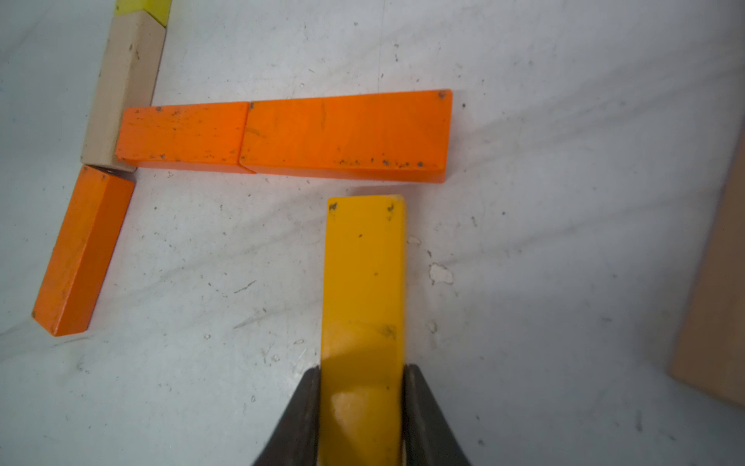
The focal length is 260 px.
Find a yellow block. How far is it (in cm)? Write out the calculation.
Location: (363, 274)
Edge pixels: (321, 330), (404, 330)
Apparent span = 404 - 321 = 83 px
Physical span ~ 2.7 cm
Depth = focal length * physical span / apparent span = 260 * 2.7 / 83 = 8.5 cm
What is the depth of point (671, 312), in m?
0.075
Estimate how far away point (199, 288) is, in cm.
12.5
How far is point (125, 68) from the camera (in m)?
0.145
